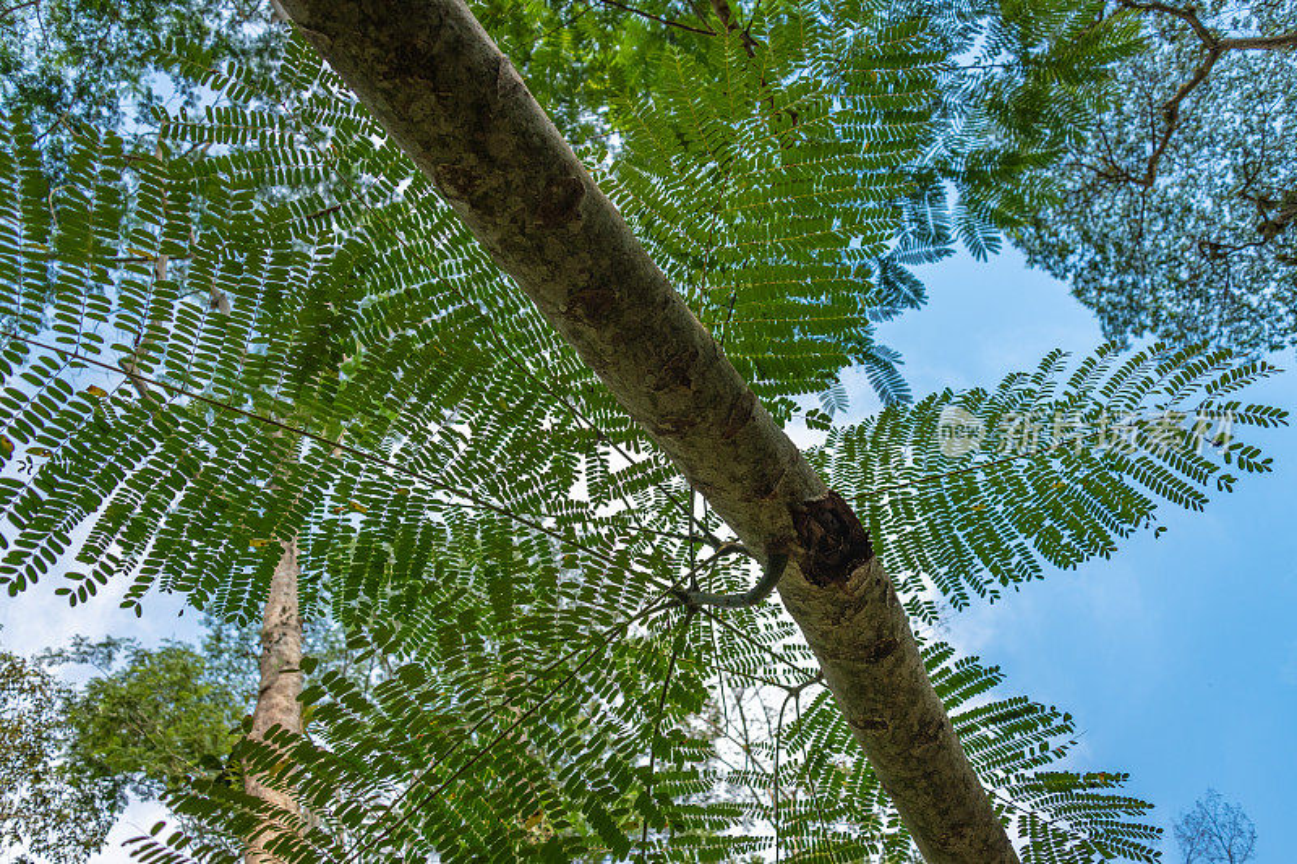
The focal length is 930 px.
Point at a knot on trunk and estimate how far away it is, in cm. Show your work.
Pixel: (830, 540)
Opposite edges: (819, 498), (842, 582)
Size in the image = sqrt((842 - 819)**2 + (582 - 498)**2) = 87 px
Real size ~ 7.7 cm
Depth = focal length * real size / size in the image = 930 * 7.7 / 87 = 82.3 cm
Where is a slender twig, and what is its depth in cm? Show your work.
Pixel: (659, 722)
Opposite edges: (642, 858), (684, 611)
Size in the image = sqrt((684 - 642)**2 + (858 - 611)**2) = 251 px
Real size ~ 26.1 cm
Depth = focal length * real size / size in the image = 930 * 26.1 / 251 = 96.7 cm
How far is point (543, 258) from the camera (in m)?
0.654
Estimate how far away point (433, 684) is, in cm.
94.6
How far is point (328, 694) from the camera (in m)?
0.888
